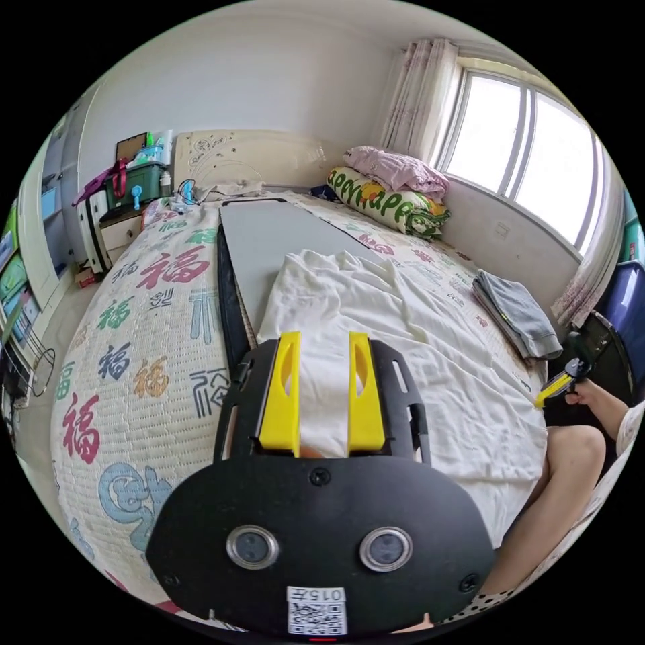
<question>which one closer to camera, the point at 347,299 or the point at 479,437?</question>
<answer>the point at 479,437</answer>
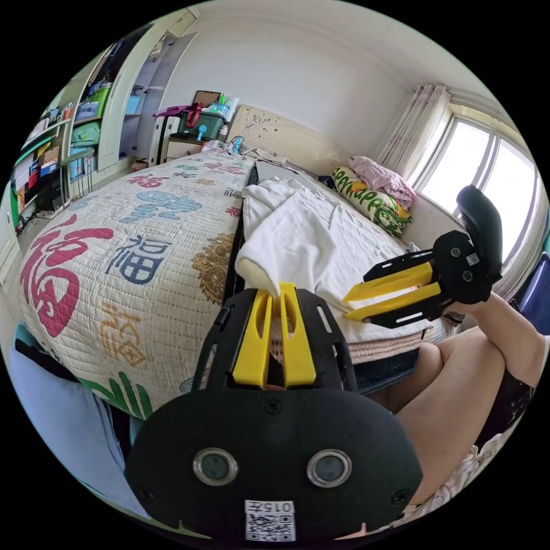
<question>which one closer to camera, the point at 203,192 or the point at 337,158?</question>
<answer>the point at 203,192</answer>
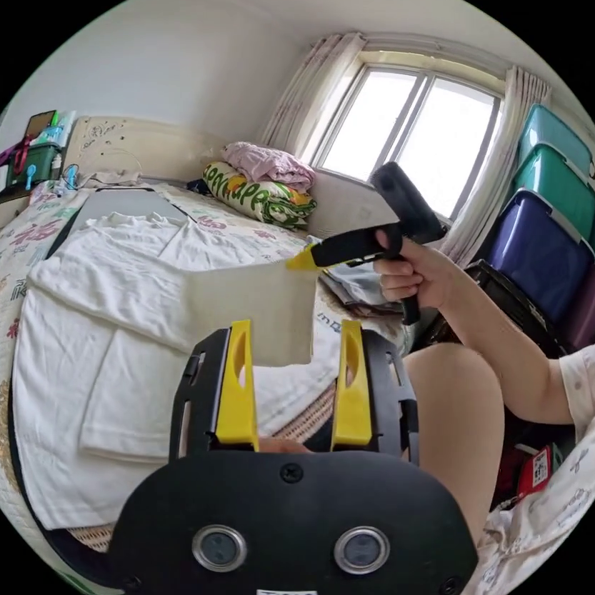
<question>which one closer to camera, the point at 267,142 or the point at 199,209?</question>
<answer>the point at 199,209</answer>
